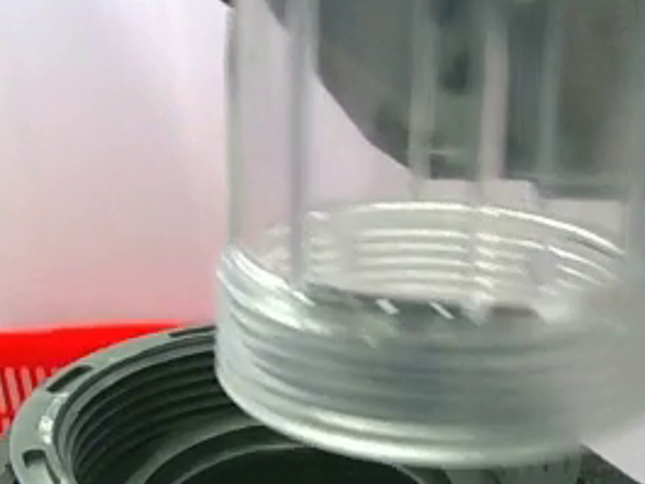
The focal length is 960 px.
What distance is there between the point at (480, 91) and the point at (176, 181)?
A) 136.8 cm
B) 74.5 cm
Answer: B)
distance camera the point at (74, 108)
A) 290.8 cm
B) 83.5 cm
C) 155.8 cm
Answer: B)
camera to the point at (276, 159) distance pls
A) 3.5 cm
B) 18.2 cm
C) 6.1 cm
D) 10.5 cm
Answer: D)
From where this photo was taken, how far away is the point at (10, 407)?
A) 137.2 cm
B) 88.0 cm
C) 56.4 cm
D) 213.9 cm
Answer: B)
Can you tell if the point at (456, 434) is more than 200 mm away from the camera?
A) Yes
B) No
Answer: B)
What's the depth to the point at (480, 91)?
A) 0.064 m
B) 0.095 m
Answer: B)
